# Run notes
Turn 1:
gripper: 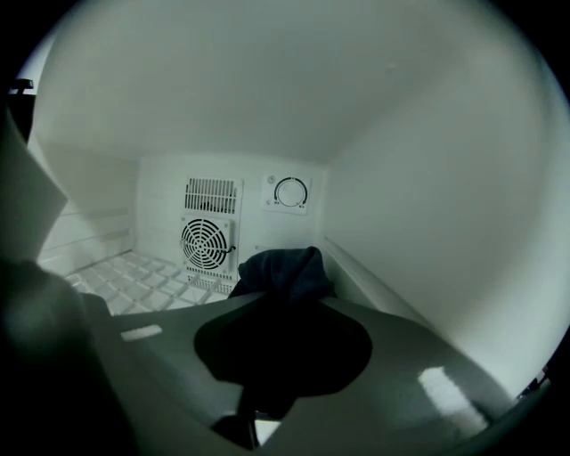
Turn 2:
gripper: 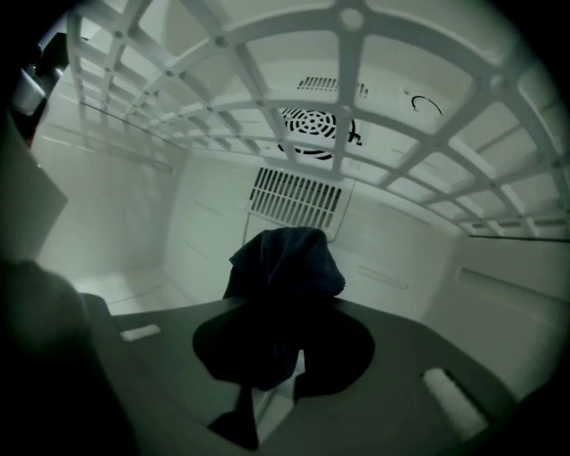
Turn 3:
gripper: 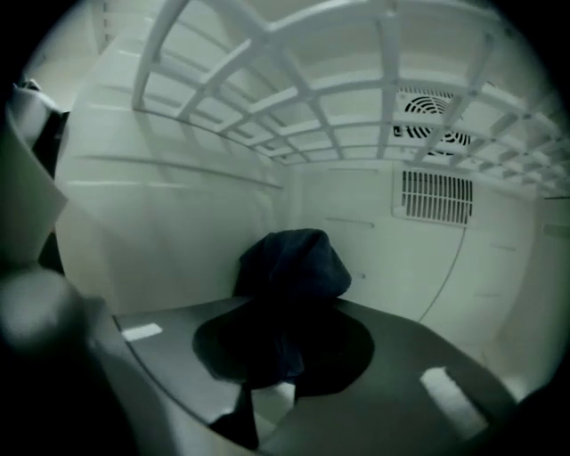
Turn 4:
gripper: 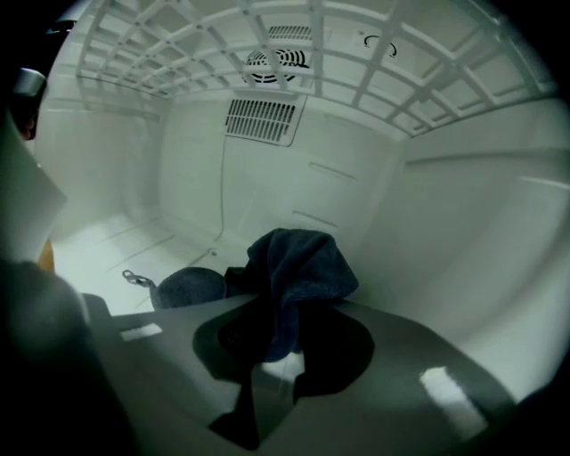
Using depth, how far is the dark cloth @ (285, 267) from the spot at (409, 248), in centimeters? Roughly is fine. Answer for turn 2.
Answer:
approximately 11 centimetres
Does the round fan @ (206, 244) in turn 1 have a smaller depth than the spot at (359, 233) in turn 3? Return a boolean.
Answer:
false
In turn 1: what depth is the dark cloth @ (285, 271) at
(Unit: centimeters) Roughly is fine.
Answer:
approximately 10 centimetres
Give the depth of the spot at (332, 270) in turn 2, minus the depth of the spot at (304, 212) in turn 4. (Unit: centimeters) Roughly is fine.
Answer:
-7 centimetres
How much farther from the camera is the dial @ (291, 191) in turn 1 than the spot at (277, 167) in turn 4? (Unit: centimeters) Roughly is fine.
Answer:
3 centimetres
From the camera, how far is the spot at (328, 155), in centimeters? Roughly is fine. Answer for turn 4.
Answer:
approximately 14 centimetres
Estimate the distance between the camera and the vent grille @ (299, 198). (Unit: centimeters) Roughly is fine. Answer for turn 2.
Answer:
approximately 13 centimetres
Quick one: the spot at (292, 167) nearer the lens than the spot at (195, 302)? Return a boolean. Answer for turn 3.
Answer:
false
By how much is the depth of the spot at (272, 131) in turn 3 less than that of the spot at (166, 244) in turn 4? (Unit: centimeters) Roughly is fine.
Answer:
6 centimetres
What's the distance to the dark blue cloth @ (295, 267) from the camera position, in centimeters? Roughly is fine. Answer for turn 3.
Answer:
approximately 9 centimetres
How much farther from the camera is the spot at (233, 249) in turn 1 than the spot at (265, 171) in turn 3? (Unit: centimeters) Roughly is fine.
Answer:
6 centimetres
